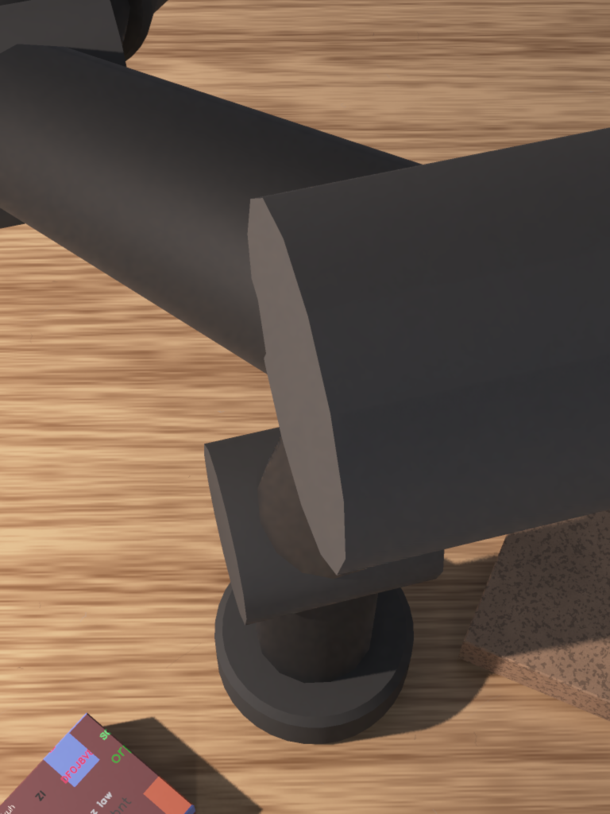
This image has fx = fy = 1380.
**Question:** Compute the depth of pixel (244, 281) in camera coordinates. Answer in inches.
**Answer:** ~11.8 inches.

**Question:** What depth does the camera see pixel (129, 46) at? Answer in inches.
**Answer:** ~21.3 inches.

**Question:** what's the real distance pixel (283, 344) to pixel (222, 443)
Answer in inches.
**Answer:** ~11.4 inches.

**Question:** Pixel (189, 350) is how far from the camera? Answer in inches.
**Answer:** ~31.5 inches.

